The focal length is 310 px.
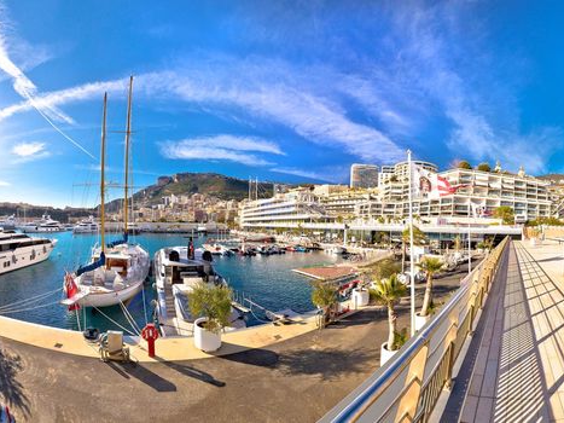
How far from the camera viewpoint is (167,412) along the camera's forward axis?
303 inches

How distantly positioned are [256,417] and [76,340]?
7853 millimetres

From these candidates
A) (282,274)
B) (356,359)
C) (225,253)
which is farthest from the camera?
(225,253)

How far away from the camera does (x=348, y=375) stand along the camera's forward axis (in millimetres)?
9065

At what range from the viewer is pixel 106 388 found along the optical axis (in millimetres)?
8792

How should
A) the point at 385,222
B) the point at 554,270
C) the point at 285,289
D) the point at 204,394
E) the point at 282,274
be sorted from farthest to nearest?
the point at 385,222
the point at 282,274
the point at 285,289
the point at 554,270
the point at 204,394

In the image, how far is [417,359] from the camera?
2326mm

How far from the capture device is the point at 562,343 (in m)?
4.81

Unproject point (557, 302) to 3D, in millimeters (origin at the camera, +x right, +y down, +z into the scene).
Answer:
(7538, 2513, 7502)

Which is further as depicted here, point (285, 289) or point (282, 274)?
point (282, 274)

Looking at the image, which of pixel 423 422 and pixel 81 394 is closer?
pixel 423 422

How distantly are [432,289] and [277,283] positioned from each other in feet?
56.3

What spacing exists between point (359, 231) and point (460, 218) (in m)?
24.1

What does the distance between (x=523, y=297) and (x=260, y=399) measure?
7972mm

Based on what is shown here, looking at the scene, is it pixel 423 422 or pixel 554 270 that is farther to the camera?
pixel 554 270

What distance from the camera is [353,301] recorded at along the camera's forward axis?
16684 millimetres

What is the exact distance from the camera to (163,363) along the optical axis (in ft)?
33.1

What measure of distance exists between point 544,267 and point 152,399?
1829 cm

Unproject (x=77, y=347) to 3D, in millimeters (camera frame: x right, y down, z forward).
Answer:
(-6576, 4509, 11213)

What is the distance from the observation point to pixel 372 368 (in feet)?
30.8

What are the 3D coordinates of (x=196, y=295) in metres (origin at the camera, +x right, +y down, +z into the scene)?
(-3.05, 3.15, 12.03)

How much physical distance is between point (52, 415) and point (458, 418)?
8.79 m

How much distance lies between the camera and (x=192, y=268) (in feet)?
82.7
